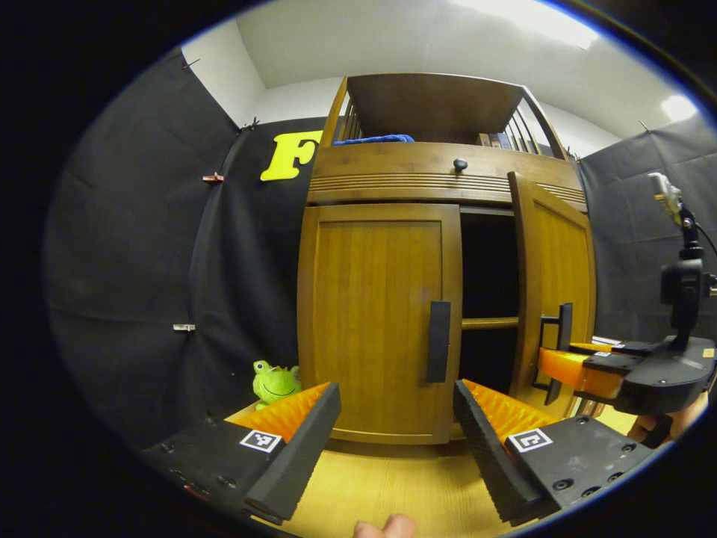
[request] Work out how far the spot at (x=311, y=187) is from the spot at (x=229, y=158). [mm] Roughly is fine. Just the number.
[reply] 903
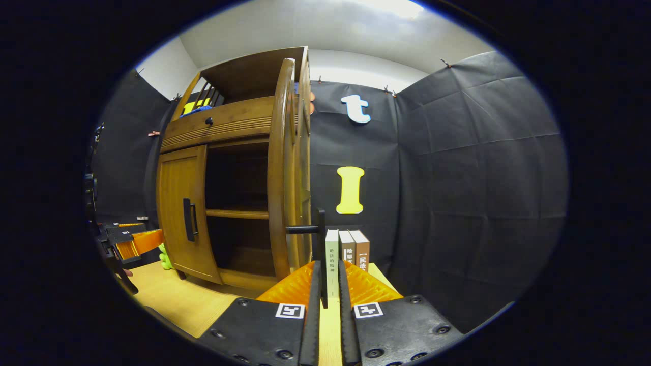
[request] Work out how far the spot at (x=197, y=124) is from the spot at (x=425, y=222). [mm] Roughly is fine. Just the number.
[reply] 1173
